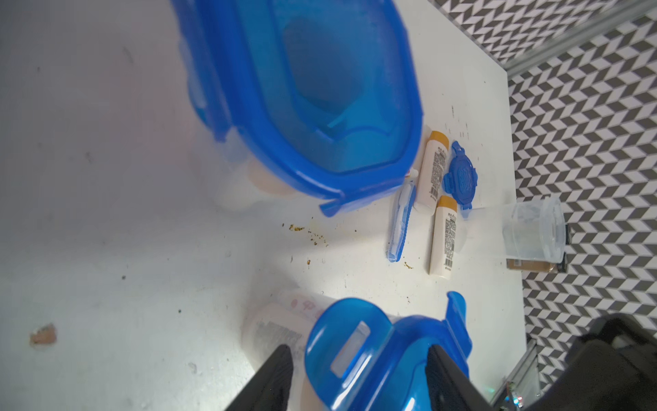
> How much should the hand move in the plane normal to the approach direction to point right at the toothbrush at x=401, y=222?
6.9 cm right and 5.1 cm down
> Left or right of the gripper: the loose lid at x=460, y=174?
right
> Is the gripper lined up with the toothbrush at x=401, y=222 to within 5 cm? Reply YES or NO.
NO
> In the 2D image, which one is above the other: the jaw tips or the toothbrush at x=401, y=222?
the toothbrush at x=401, y=222
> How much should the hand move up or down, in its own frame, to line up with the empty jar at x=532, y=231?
5.8 cm down
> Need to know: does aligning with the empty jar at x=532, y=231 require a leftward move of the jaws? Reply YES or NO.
NO
